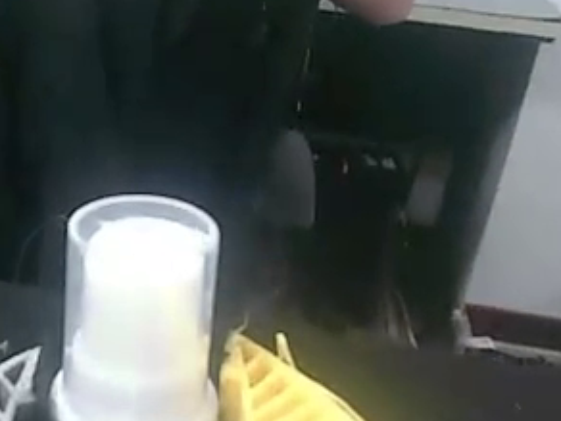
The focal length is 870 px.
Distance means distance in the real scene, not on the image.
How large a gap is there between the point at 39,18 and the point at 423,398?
0.351 meters

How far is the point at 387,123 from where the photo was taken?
172.1 cm

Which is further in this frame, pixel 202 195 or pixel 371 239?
pixel 371 239

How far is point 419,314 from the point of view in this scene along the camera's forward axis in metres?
1.893

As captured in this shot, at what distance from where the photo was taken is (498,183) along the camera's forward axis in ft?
5.875

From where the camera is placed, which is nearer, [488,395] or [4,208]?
[488,395]

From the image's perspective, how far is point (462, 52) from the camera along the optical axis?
165.2cm

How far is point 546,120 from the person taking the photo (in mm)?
1762

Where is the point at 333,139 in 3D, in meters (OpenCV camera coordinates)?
(0.100, -0.137, 1.721)

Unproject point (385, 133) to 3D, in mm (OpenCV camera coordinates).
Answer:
(198, -148, 1729)

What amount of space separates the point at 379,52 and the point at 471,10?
0.185 metres

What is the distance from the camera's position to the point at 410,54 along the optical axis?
5.424ft

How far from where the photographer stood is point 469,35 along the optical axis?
1636 mm

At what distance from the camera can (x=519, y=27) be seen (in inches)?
60.70

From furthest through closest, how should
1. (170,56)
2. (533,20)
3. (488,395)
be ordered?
(533,20), (170,56), (488,395)

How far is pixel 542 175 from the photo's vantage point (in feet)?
5.882

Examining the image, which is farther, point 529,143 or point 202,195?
point 529,143

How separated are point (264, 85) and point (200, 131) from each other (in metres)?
0.058

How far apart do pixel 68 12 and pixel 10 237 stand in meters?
0.187

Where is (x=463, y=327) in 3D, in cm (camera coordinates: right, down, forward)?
(37.1, 24.1, 187.7)

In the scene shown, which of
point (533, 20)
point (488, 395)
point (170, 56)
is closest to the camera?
point (488, 395)

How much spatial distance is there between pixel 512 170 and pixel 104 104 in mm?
1316

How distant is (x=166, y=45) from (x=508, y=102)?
1192 mm
